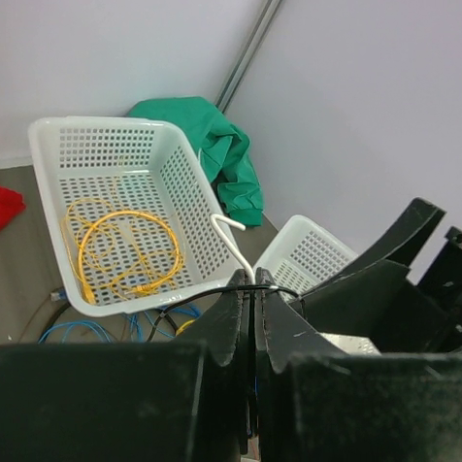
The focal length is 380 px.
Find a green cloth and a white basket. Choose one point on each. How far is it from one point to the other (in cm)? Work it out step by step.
Green cloth: at (220, 142), depth ≈ 81.5 cm
White basket: at (82, 155), depth ≈ 67.6 cm
Difference across the image ≈ 24.3 cm
Depth difference = 81.5 - 67.6 = 13.9 cm
Distance = √(difference across the image² + depth difference²) = √(24.3² + 13.9²) = 28.0 cm
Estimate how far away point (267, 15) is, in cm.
81.6
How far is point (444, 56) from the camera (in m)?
0.636
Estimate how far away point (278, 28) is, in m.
0.829
